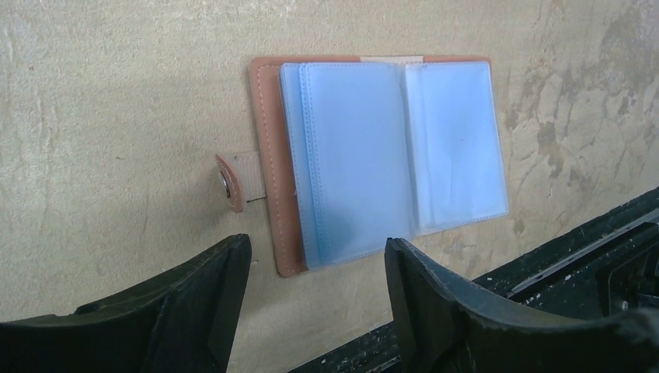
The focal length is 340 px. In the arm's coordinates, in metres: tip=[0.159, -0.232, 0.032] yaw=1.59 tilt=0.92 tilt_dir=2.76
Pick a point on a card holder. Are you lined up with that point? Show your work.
Card holder: pixel (392, 123)
Where the gripper would land if lowered straight down: (308, 240)
Offset right in the picture: about 0.048 m
Offset up in the picture: about 0.058 m
Picture right, in the arm's axes = (cos(yaw), sin(yaw)) = (cos(1.59), sin(1.59)) = (-0.019, 1.000)
Picture up, in the arm's axes = (-sin(yaw), cos(yaw)) = (-1.000, -0.019)
Move = offset right * picture right + offset up * picture up = 0.048 * (-0.019, 1.000) + 0.058 * (-1.000, -0.019) = (-0.059, 0.047) m
Goal = tip + move = (0.159, -0.232) + (-0.059, 0.047) = (0.100, -0.185) m
Length of the move = sqrt((-0.059)^2 + 0.047^2) = 0.075 m
Lined up (within 0.02 m)? 0.075 >= 0.02, so no
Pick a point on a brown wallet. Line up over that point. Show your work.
Brown wallet: pixel (266, 65)
Where the gripper would land if lowered straight down: (308, 240)
Offset right in the picture: about -0.017 m
Offset up in the picture: about 0.081 m
Picture right, in the arm's axes = (cos(yaw), sin(yaw)) = (cos(1.59), sin(1.59)) = (-0.019, 1.000)
Picture up, in the arm's axes = (-sin(yaw), cos(yaw)) = (-1.000, -0.019)
Move = offset right * picture right + offset up * picture up = -0.017 * (-0.019, 1.000) + 0.081 * (-1.000, -0.019) = (-0.081, -0.019) m
Goal = tip + move = (0.159, -0.232) + (-0.081, -0.019) = (0.078, -0.251) m
Length of the move = sqrt((-0.081)^2 + (-0.019)^2) = 0.083 m
Lined up already (within 0.02 m)? 0.083 >= 0.02, so no
